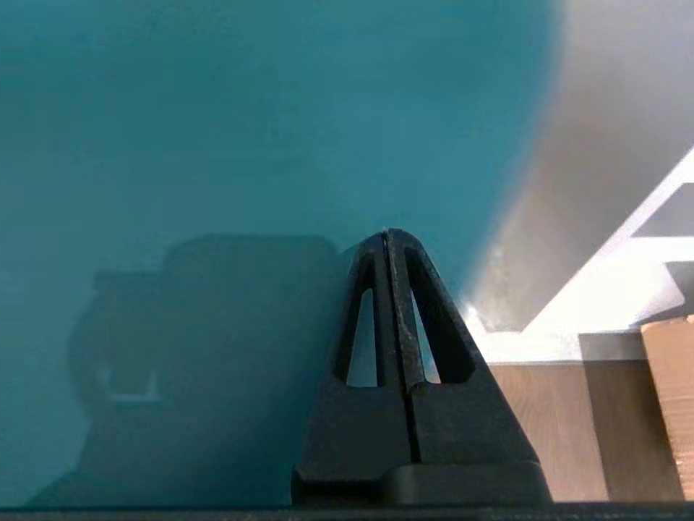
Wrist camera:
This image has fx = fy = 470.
point x=652, y=386 distance to camera = 70.2 centimeters
point x=571, y=397 observed depth = 70.2 centimeters
point x=596, y=472 vs point x=649, y=146 depth delta = 24.7 centimeters
range point x=571, y=250 to point x=652, y=386 = 31.2 centimeters
point x=571, y=250 depth from viewpoint = 56.7 centimeters
relative depth point x=656, y=342 wrt point x=681, y=103 = 24.4 centimeters
